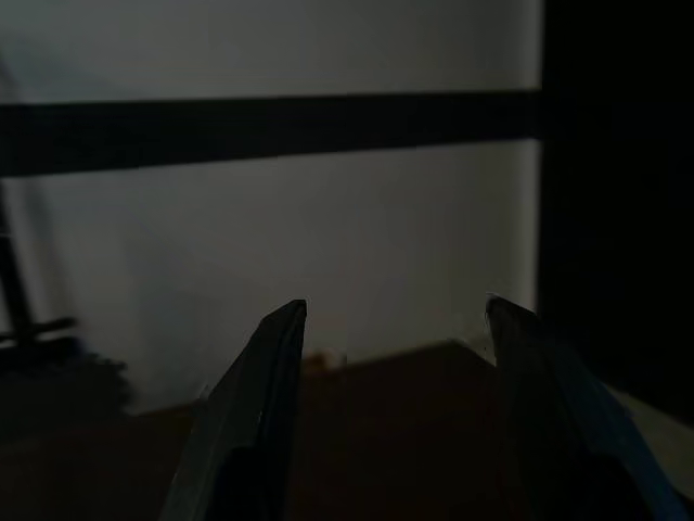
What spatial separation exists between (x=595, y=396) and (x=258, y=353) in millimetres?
63

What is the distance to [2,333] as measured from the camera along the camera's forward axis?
3.573 feet

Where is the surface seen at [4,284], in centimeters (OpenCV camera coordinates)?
(-84.0, 7.0, 107.3)

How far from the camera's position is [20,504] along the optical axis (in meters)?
0.419

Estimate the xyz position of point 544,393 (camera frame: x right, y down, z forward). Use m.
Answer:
(0.035, 0.025, 0.078)

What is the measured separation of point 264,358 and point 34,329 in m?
1.307

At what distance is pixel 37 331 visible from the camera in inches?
44.27

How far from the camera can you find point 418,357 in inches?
26.37

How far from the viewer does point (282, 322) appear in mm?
94

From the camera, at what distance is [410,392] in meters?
0.576

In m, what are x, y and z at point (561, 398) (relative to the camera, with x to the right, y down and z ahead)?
(0.036, 0.024, 0.074)

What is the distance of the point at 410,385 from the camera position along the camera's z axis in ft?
1.943

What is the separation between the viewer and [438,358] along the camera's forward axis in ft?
2.188

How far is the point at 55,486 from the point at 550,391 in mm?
530

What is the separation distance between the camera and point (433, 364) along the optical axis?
653mm

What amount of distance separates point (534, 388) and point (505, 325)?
0.020 metres
